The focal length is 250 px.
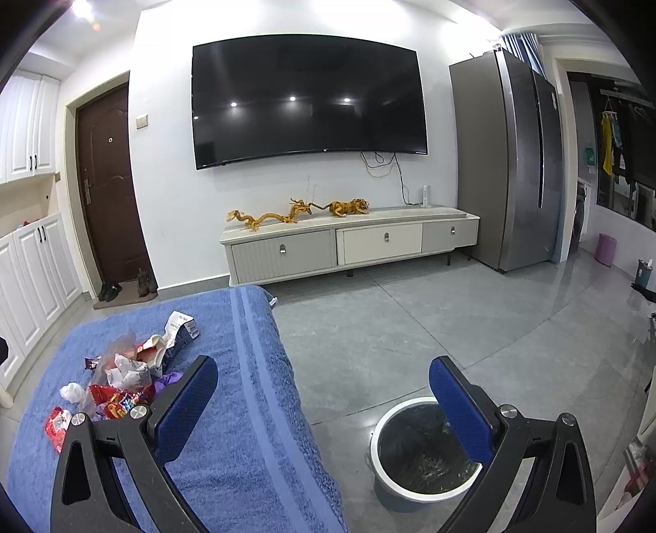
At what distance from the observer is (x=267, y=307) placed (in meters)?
0.523

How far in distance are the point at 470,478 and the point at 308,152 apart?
164.2 centimetres

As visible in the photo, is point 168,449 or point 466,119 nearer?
point 168,449

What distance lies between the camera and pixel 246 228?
4.698ft

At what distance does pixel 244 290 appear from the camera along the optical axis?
56.9 centimetres

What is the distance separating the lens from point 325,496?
182mm

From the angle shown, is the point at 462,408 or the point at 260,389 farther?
the point at 260,389

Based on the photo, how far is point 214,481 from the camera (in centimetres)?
18.8

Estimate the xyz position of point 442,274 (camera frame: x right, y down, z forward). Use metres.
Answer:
(0.837, -0.083, 1.655)

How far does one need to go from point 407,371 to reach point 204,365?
3.123ft

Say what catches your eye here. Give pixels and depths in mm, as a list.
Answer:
- tall refrigerator (509, 160): 1232 mm
- bin (410, 492): 303 mm

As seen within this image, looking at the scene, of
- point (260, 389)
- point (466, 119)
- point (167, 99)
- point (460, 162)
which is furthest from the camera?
point (460, 162)

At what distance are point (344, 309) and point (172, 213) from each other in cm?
124.3

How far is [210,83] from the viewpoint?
1017 millimetres

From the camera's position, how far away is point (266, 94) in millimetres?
1150

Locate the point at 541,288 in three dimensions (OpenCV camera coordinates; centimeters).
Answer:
(161.7, 1.7, 136.1)

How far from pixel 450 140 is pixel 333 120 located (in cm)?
104.3

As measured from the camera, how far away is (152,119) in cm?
106.1
